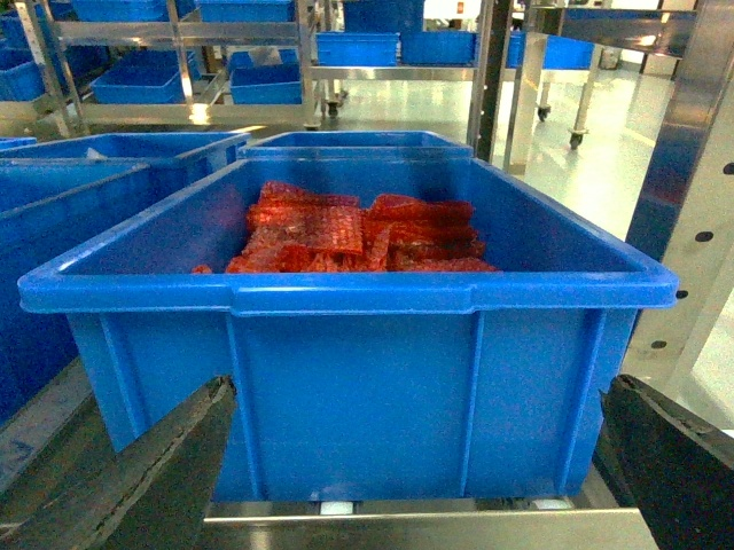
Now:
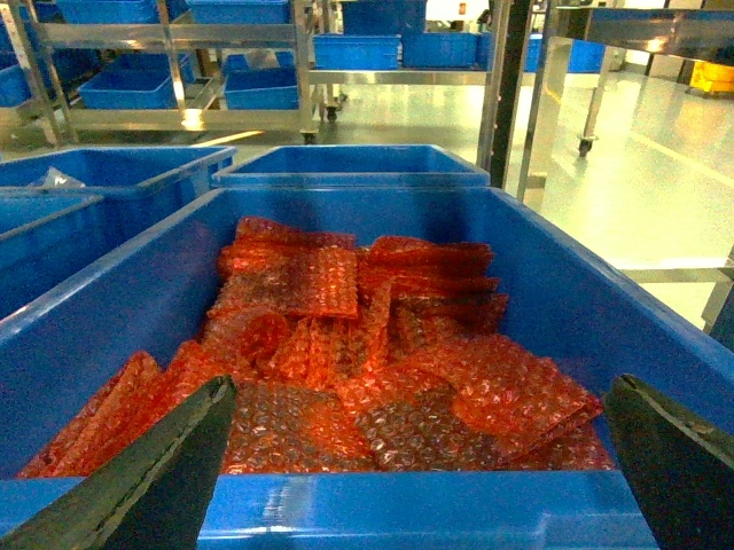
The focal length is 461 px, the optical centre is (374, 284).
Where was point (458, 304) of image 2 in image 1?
[444, 248]
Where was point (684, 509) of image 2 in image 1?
on the gripper
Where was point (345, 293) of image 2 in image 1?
[353, 236]
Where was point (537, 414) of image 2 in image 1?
hidden
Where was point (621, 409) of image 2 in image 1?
on the gripper
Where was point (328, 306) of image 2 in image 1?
[339, 244]
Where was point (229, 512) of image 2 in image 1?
[299, 283]
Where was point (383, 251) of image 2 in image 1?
[383, 206]
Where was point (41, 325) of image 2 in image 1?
[144, 228]
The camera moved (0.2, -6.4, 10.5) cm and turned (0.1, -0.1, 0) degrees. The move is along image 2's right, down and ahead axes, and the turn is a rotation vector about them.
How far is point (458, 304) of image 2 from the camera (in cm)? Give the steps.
Match in image 1: (444, 248)
Lens distortion: small
With the camera's turn undone = (444, 248) rotated by (-0.1, 0.1, 0) degrees = (445, 249)
Parallax in y = 249 - 304 = -55 px
Pixels from centre = 249 - 284 = -35 px
Depth = (focal length * move down - pixels from centre * move ahead) / parallax = (461 * (-6.4) - (-35) * 10.5) / (-55) = (-2950.4 - (-367.5)) / (-55) = -2582.9 / (-55) = 47.0 cm
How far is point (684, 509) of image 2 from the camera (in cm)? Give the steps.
Match in image 1: it moves with the camera, so can't triangulate
Estimated depth: about 7.9 cm
